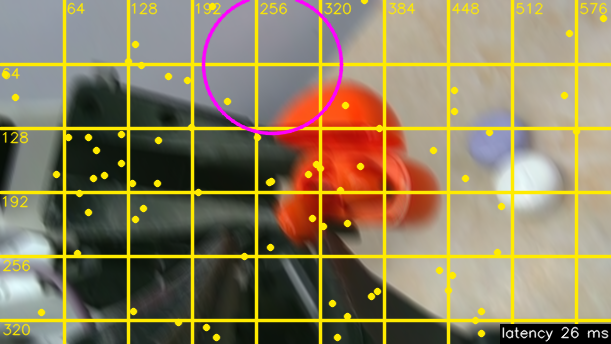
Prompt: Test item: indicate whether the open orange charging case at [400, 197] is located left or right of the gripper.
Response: right

